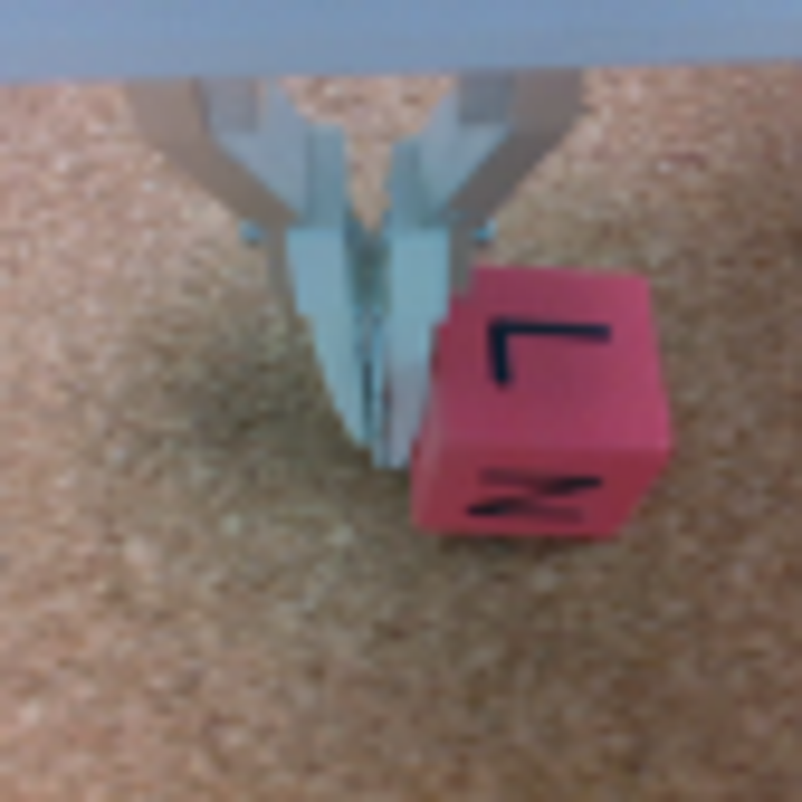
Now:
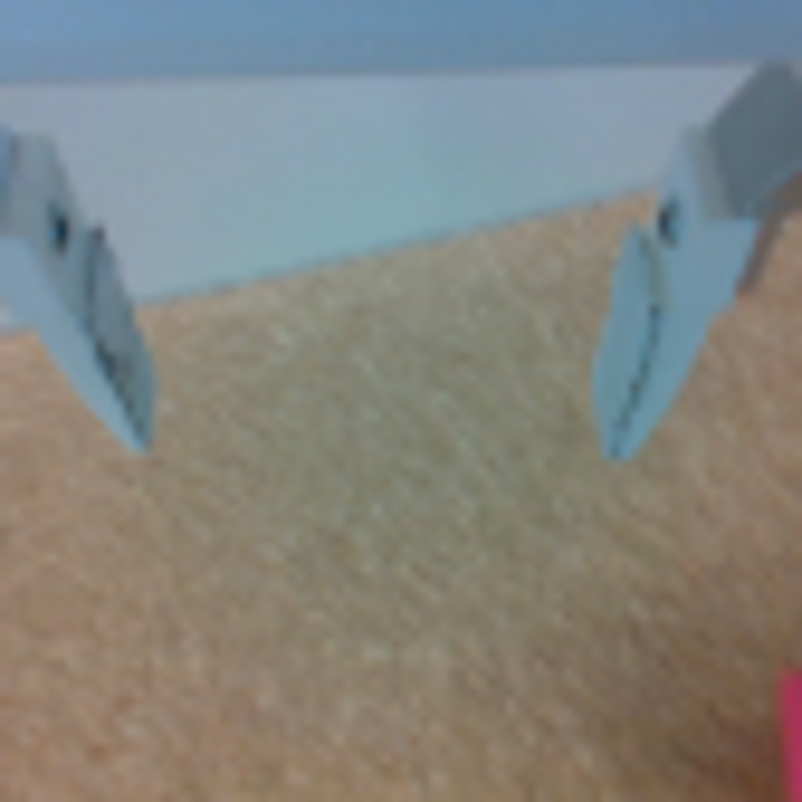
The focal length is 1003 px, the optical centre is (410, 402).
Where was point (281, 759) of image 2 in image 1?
out of view
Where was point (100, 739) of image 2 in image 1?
out of view
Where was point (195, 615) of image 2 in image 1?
out of view
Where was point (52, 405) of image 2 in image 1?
out of view
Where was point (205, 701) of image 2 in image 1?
out of view
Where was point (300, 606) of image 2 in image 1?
out of view
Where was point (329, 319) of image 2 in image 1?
out of view
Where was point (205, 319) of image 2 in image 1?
out of view
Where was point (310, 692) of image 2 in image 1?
out of view
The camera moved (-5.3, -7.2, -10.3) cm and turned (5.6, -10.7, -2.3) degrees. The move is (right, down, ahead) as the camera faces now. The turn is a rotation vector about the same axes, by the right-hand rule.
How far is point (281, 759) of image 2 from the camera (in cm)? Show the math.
In image 1: out of view, so can't triangulate
Depth ≈ 32.4 cm
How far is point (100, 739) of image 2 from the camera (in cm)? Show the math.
In image 1: out of view, so can't triangulate
Depth ≈ 34.3 cm
